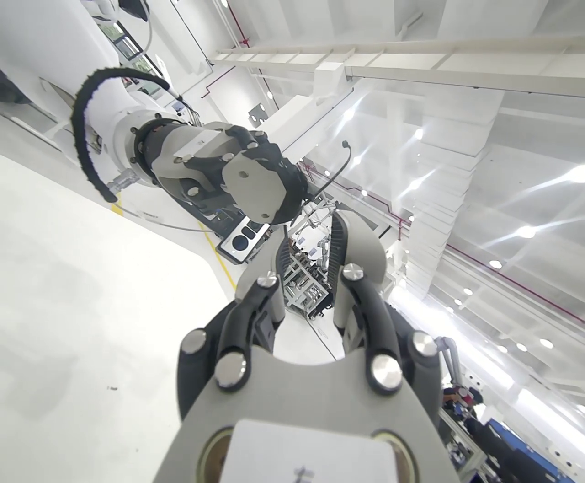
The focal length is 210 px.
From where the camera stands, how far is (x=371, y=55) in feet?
10.020

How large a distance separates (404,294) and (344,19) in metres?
7.194

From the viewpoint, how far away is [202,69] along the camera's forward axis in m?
5.912

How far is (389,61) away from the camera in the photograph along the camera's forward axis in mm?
2822

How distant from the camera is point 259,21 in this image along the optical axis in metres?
4.760

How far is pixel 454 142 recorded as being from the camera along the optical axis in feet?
10.324

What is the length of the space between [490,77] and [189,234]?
4037 mm

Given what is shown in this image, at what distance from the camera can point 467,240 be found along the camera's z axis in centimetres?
460.8

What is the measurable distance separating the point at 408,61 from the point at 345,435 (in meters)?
3.646

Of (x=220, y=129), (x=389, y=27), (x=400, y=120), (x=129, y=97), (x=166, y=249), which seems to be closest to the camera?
(x=220, y=129)

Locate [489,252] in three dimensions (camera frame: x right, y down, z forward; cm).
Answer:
(385.4, 56.8, 437.6)

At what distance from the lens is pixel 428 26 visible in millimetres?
2694

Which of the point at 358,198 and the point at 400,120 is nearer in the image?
the point at 400,120

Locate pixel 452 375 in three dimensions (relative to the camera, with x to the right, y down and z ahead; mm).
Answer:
(1952, 2042, 2787)

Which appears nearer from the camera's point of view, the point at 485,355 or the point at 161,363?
the point at 161,363

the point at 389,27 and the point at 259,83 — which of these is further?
the point at 259,83

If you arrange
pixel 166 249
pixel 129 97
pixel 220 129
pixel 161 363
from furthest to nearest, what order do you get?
pixel 166 249 > pixel 161 363 > pixel 129 97 > pixel 220 129

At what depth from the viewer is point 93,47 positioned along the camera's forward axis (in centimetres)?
18.6

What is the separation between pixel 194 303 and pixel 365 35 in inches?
170.23

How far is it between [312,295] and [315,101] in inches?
158.02

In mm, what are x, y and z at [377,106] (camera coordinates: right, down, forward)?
(1314, -2310, 3928)

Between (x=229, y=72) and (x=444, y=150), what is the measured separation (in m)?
6.367

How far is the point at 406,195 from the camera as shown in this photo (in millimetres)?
4747
